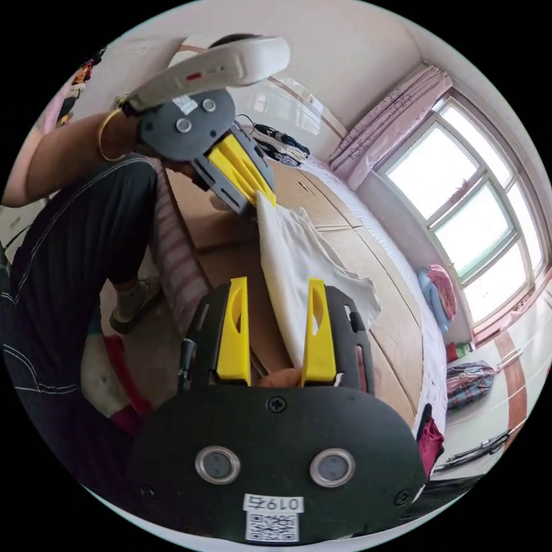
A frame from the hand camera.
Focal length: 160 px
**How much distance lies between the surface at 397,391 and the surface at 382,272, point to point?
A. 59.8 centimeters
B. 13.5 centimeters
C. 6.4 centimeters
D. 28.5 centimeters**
A. 59.8 centimeters

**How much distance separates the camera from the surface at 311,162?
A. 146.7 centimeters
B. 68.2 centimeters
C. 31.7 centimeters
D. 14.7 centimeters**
A. 146.7 centimeters

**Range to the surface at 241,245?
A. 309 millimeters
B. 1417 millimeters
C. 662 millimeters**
A. 309 millimeters

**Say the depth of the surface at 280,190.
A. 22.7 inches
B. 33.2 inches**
A. 22.7 inches

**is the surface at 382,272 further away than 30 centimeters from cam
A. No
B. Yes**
B. Yes

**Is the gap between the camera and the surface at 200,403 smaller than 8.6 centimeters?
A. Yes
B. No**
A. Yes

